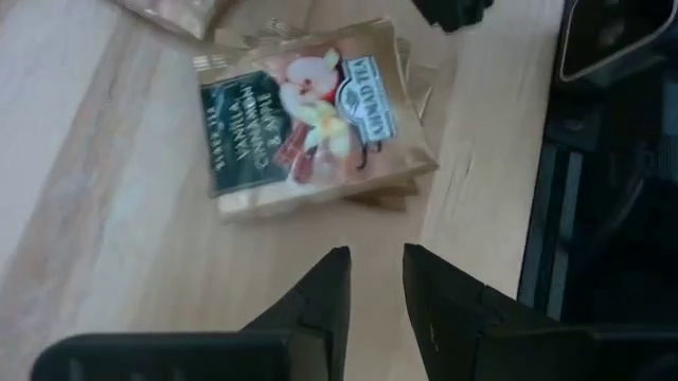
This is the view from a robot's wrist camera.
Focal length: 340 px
The Euclidean distance from the beige-green sachet located at (307, 116) to pixel (487, 185) measures 81 millimetres.
The beige-green sachet located at (307, 116) is at a depth of 120 millimetres.
Along the camera's viewing axis, pixel (262, 241) is 130 millimetres out.
The camera's distance to pixel (322, 232) comes out to 133 millimetres.
When pixel (487, 185) and pixel (236, 119) are compared by distance to the camera, the closer is pixel (236, 119).
Pixel (245, 185) sits deeper in the scene than pixel (343, 276), by 35 millimetres.
